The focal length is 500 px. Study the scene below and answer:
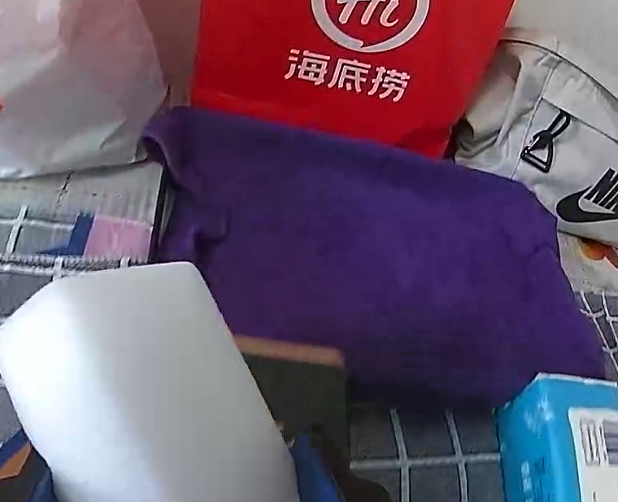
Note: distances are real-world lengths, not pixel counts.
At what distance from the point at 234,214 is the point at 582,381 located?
0.878ft

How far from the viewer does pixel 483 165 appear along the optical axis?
464 mm

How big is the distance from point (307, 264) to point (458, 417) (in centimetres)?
14.6

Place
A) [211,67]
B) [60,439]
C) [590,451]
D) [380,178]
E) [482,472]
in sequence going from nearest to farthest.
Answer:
[60,439]
[590,451]
[482,472]
[211,67]
[380,178]

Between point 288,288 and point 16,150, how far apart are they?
7.99 inches

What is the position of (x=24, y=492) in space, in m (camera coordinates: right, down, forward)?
(-0.050, 0.044, 0.072)

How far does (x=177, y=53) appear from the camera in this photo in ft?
1.346

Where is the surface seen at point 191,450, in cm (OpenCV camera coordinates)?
(-2.3, 4.0, 9.3)

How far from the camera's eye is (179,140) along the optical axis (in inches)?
13.49

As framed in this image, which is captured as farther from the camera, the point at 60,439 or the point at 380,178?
the point at 380,178

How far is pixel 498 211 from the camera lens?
0.443 m

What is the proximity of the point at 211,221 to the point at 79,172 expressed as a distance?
11.3cm

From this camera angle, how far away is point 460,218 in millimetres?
436

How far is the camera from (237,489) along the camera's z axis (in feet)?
0.316

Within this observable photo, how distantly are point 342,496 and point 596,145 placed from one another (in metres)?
0.465

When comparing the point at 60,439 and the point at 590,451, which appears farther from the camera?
the point at 590,451

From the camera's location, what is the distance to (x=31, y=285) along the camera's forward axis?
271mm

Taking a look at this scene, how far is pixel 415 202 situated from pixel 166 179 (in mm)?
213

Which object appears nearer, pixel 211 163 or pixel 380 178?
pixel 211 163

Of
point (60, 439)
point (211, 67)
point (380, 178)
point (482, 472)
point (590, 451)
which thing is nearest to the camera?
point (60, 439)

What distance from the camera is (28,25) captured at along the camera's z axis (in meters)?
0.212

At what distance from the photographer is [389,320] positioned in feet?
1.103

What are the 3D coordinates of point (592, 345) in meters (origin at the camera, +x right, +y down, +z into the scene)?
(0.228, 0.064, 0.344)
